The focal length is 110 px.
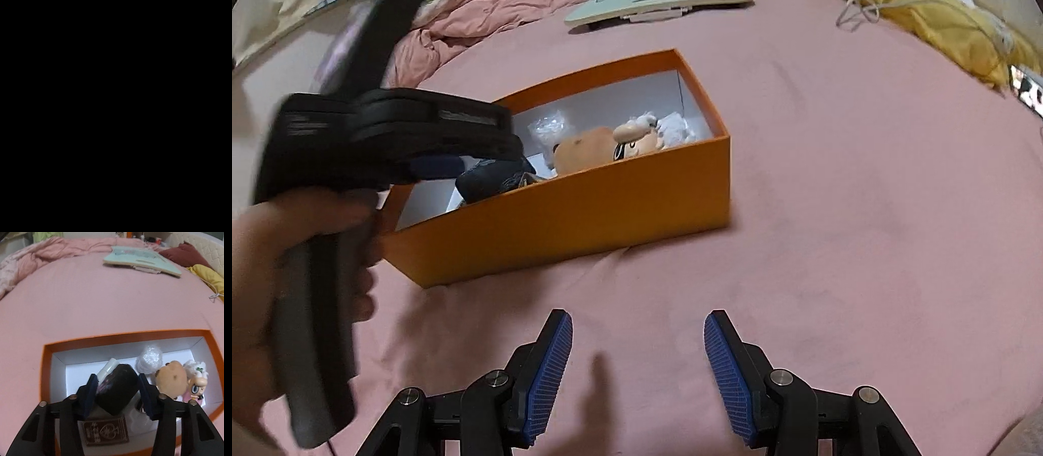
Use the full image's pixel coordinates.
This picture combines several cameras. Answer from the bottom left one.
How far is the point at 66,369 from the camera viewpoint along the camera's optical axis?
14.8cm

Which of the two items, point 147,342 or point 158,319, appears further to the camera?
point 158,319

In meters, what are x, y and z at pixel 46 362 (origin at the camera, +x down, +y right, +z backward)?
(0.019, -0.071, -0.098)

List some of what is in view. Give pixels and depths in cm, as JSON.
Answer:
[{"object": "orange box", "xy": [47, 370], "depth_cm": 9.7}, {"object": "black pouch", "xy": [117, 390], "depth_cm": 11.0}]

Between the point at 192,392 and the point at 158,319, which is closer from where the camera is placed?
the point at 192,392

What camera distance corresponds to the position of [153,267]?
346mm

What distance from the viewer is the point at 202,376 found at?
10.7 centimetres

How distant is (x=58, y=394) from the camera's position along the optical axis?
11.2 centimetres

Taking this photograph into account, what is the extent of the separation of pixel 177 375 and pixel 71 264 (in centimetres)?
65.9

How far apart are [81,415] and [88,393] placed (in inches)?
0.91

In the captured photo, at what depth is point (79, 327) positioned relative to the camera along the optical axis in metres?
0.195

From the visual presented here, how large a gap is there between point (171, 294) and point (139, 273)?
168 millimetres

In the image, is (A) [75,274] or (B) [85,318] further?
(A) [75,274]

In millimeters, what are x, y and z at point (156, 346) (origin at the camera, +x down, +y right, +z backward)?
(3, 61, -138)

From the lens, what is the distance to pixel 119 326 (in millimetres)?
197

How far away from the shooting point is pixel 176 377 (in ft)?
0.385

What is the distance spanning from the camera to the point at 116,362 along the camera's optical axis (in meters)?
0.144

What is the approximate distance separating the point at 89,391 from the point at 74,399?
0.018m
